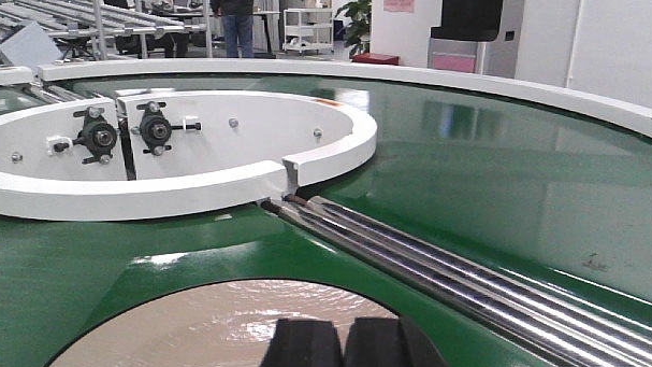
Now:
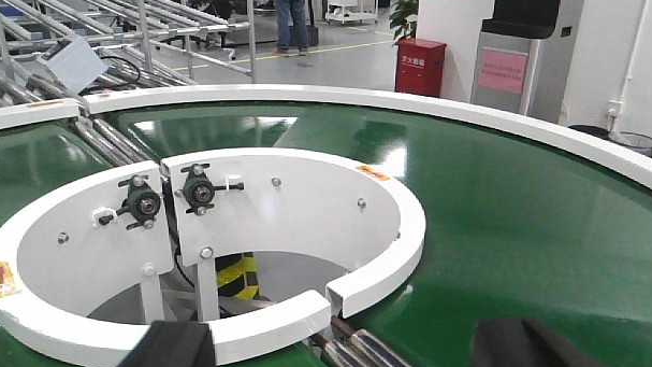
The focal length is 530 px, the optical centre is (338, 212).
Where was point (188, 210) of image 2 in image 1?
[145, 150]
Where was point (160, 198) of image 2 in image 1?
[116, 133]
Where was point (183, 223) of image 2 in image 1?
[140, 163]
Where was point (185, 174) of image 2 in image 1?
[141, 112]
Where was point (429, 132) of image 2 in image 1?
[381, 90]
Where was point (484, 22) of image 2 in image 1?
[433, 29]
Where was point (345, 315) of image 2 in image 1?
[301, 184]
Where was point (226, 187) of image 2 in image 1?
[183, 127]
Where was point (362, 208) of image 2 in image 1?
[318, 138]
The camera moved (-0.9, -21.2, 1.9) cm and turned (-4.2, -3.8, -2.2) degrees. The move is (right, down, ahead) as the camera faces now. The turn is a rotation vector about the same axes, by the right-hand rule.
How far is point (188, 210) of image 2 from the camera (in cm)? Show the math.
Match in image 1: (145, 150)
Lens distortion: small
With the camera's turn undone = (145, 150) rotated by (4.2, 3.8, 2.2) degrees = (185, 105)
Disparity in y = 105 - 210 = -105 px
Pixels from centre = 105 - 212 = -107 px
Depth = (focal length * move down - pixels from centre * move ahead) / disparity = (530 * (-21.2) - (-107) * 1.9) / (-105) = (-11236 - (-203.3)) / (-105) = -11032.7 / (-105) = 105.1 cm
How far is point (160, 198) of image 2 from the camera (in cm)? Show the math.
Match in image 1: (116, 133)
Lens distortion: small
With the camera's turn undone = (116, 133) rotated by (4.2, 3.8, 2.2) degrees = (157, 88)
Disparity in y = 88 - 198 = -110 px
Pixels from centre = 88 - 212 = -124 px
Depth = (focal length * move down - pixels from centre * move ahead) / disparity = (530 * (-21.2) - (-124) * 1.9) / (-110) = (-11236 - (-235.6)) / (-110) = -11000.4 / (-110) = 100.0 cm
